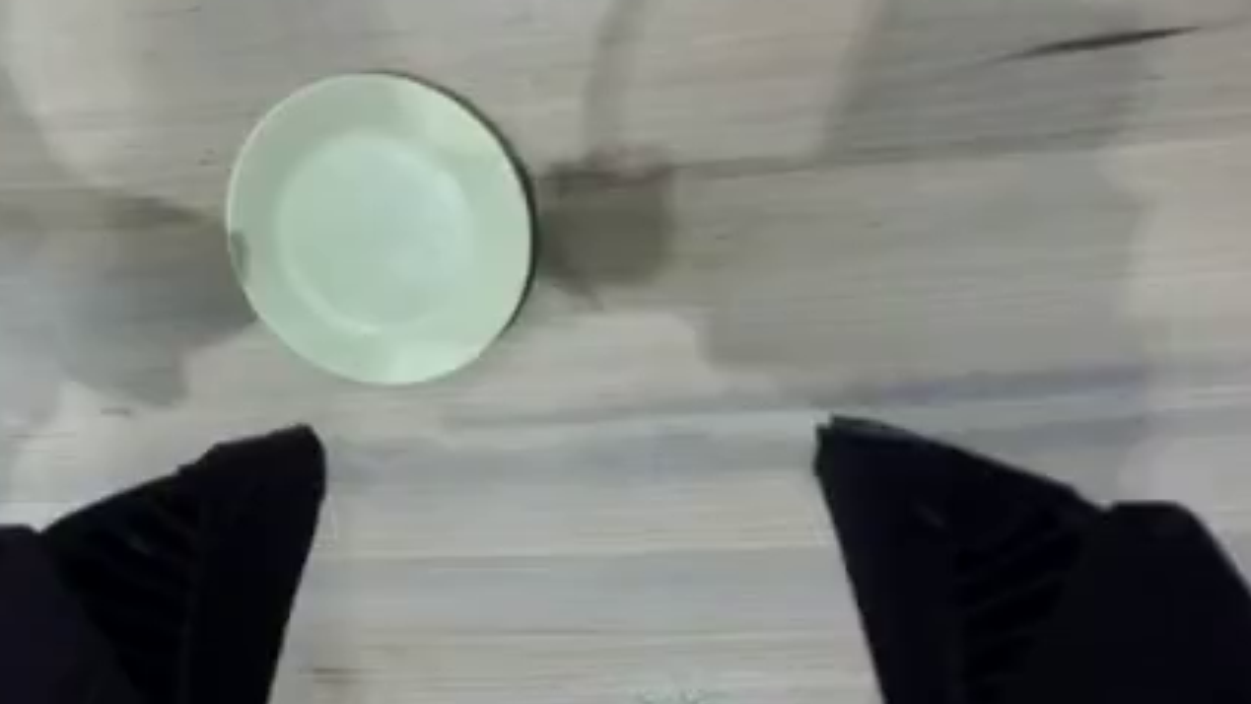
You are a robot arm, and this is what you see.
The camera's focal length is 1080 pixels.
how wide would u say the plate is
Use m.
about 0.116 m
